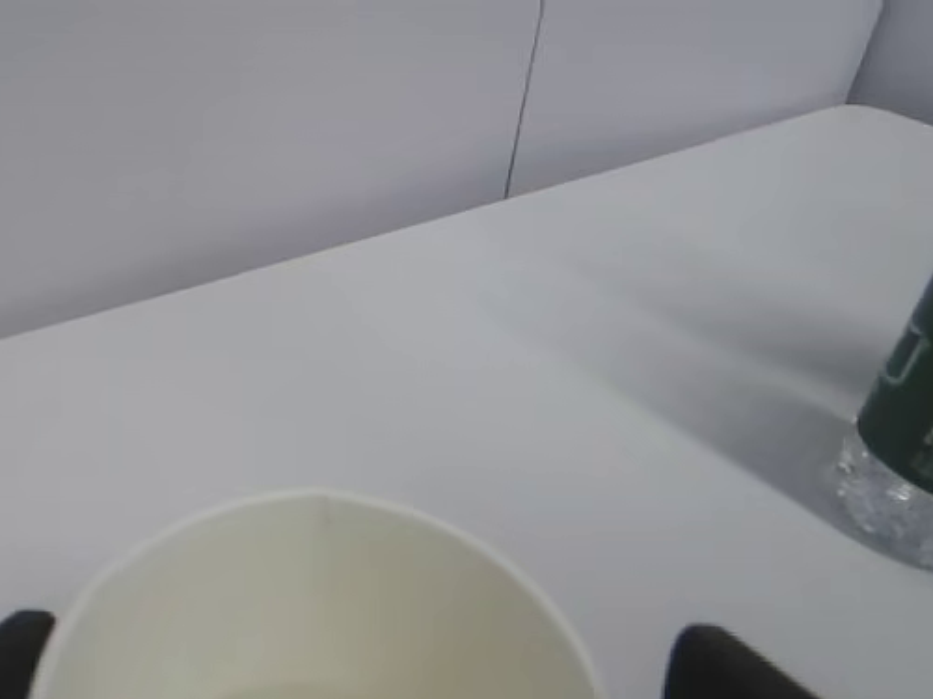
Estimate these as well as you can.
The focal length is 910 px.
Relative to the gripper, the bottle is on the right.
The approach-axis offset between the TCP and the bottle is 149 mm.
